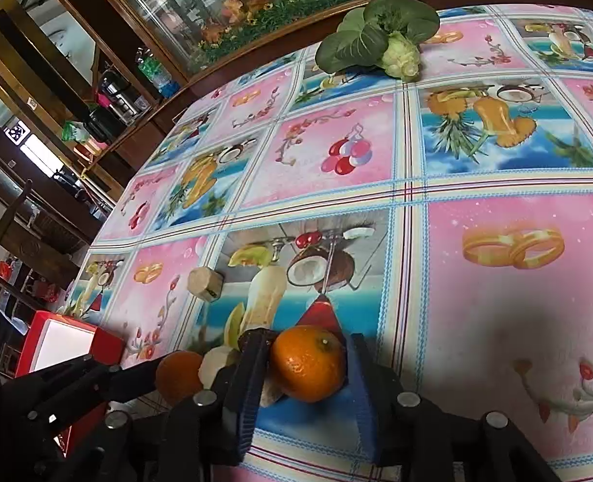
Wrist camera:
For the log: distance between the point at 492,361 and the point at 435,98? [cm]
=> ~20.7 centimeters
Quick one: depth of the point at 330,57? [cm]
=> ~28.6 centimeters
camera to the point at 492,361 distance pls
[cm]
=> ~9.2 centimeters
depth check: the point at 104,410 vs the point at 89,112, which is farther
=> the point at 89,112
9 centimeters — is the point at 435,98 closer than that to the camera? (Y/N)
=> N
the depth at the point at 217,208? [cm]
=> ~25.7 centimeters
